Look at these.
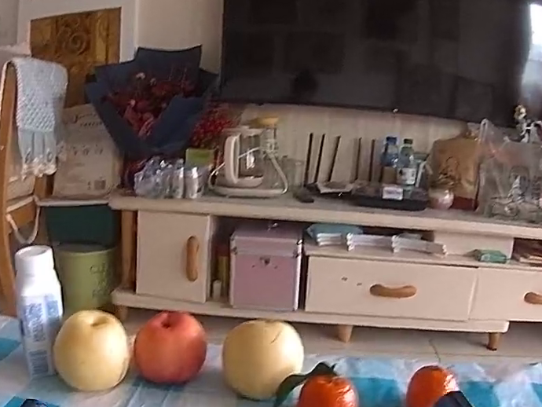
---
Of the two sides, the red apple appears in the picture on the left.
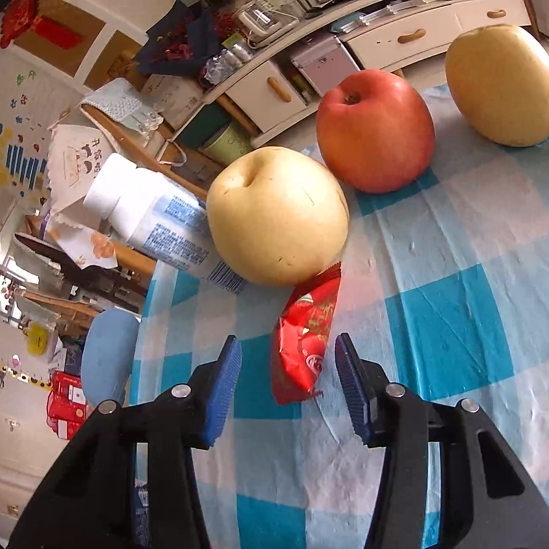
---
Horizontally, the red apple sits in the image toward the right.
